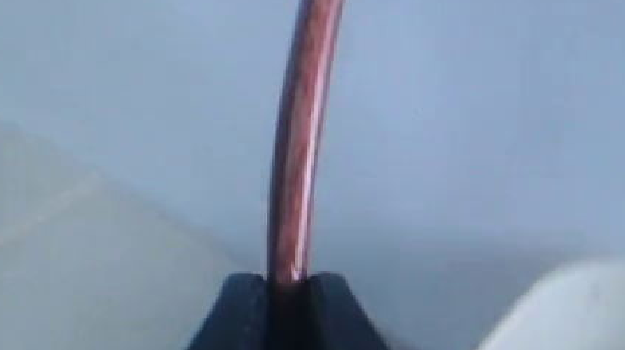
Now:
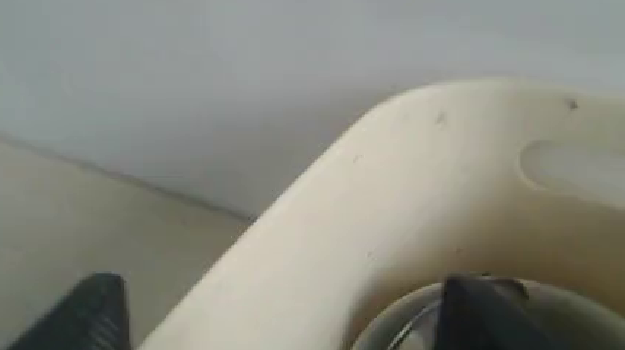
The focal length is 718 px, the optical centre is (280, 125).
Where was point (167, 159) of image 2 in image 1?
[309, 270]
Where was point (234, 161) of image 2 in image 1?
[375, 285]
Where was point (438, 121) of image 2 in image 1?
[589, 299]
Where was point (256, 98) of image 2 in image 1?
[408, 238]
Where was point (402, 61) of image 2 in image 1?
[555, 236]
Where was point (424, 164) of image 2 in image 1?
[572, 334]
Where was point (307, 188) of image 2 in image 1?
out of view
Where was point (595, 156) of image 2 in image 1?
out of view
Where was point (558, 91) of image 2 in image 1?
out of view
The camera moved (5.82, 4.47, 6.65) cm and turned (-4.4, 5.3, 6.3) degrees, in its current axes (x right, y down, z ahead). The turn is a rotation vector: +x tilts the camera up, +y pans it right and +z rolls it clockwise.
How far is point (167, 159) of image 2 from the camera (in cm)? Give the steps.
In image 1: (309, 270)
Lens distortion: small
Without the rotation = (309, 270) rotated by (4.4, -5.3, -6.3) degrees = (255, 213)
Parallax in x = 255 − 167 = 88 px
Pixels from centre = 255 − 280 = -25 px
Depth = (focal length × move right − pixels from centre × move ahead) / parallax = (718 × 5.82 − (-25) × 6.65) / 88 = (4178.76 − (-166.25)) / 88 = 4345.01 / 88 = 49.4 cm
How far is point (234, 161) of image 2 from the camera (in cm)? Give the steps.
In image 1: (375, 285)
Lens distortion: small
Without the rotation = (375, 285) rotated by (4.4, -5.3, -6.3) degrees = (321, 219)
Parallax in x = 321 − 234 = 87 px
Pixels from centre = 321 − 280 = 41 px
Depth = (focal length × move right − pixels from centre × move ahead) / parallax = (718 × 5.82 − 41 × 6.65) / 87 = (4178.76 − 272.65) / 87 = 3906.11 / 87 = 44.9 cm
